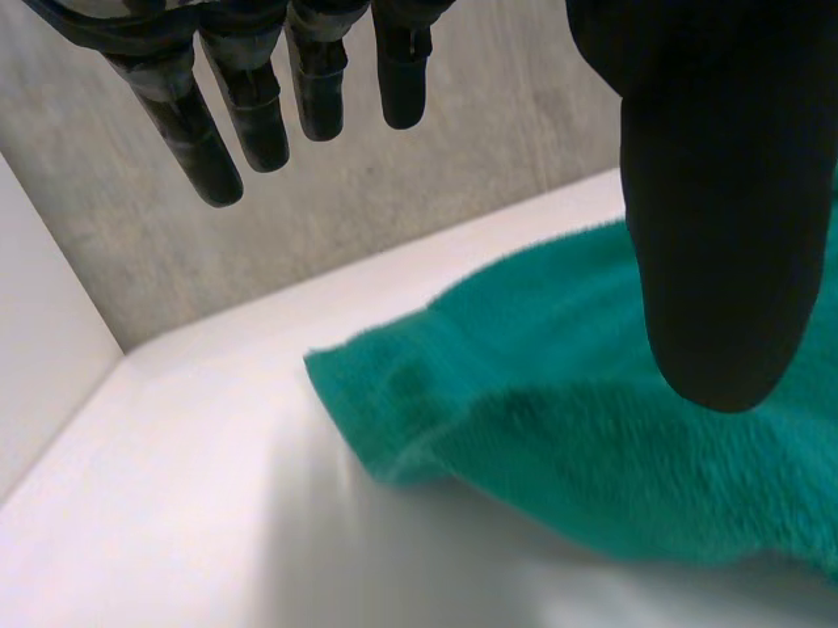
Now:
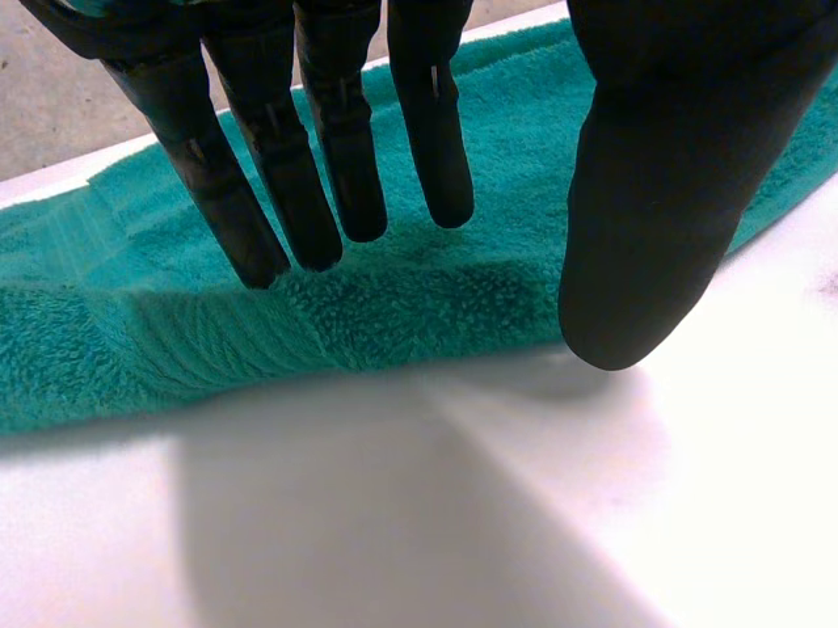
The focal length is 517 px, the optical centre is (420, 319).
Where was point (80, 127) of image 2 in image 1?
[413, 219]
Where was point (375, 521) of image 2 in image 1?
out of view
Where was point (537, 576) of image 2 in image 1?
out of view
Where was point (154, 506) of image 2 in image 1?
out of view
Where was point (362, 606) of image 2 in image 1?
out of view
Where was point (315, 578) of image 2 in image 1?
out of view
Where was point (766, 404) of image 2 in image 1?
out of view
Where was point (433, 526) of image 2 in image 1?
out of view
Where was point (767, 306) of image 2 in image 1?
out of view
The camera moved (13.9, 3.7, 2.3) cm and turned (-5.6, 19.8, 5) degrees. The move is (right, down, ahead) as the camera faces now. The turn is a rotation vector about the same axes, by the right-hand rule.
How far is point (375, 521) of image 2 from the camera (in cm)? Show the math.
Match in image 1: out of view, so can't triangulate
Estimated depth ≈ 18.1 cm
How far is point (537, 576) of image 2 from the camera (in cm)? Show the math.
Match in image 1: out of view, so can't triangulate
Estimated depth ≈ 15.9 cm
